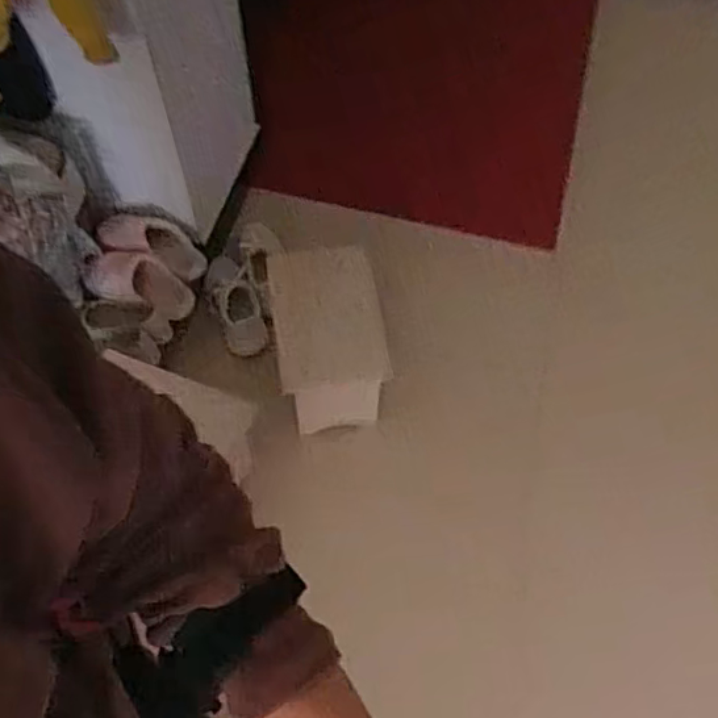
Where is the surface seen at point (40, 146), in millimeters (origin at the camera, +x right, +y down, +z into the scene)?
(-607, -404, 1427)

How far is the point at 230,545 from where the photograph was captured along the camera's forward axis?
0.414 m

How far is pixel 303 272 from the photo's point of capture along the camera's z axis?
5.287 ft

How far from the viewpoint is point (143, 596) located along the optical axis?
15.33 inches

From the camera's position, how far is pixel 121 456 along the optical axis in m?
0.321

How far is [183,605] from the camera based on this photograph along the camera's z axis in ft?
1.286

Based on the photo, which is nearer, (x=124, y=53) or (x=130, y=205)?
(x=124, y=53)

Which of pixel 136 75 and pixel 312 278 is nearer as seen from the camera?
pixel 136 75

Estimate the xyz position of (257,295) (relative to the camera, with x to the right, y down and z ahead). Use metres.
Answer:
(-0.222, -0.139, 1.631)

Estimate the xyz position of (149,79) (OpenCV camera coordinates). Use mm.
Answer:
(-353, -470, 1260)

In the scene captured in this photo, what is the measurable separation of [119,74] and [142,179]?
331mm

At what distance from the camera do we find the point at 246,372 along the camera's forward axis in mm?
1643

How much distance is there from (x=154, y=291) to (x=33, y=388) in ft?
4.448

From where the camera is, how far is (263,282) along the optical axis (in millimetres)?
1643

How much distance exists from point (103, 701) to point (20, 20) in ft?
3.851

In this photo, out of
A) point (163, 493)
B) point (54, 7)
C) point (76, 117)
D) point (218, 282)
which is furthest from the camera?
point (218, 282)

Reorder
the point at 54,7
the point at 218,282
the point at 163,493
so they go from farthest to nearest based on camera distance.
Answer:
the point at 218,282
the point at 54,7
the point at 163,493

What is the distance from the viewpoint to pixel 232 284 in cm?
160.6

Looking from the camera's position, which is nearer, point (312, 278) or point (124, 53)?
point (124, 53)

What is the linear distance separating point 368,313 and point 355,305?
0.034 metres

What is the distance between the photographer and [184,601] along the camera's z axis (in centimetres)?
39.2

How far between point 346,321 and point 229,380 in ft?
0.941

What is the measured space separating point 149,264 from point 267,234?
26.5cm
